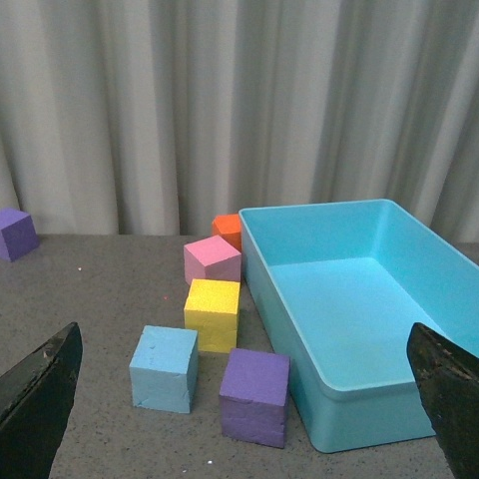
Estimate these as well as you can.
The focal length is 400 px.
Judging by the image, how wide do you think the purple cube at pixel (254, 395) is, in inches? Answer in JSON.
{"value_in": 2.3}

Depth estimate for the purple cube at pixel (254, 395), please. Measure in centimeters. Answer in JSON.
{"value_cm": 34.2}

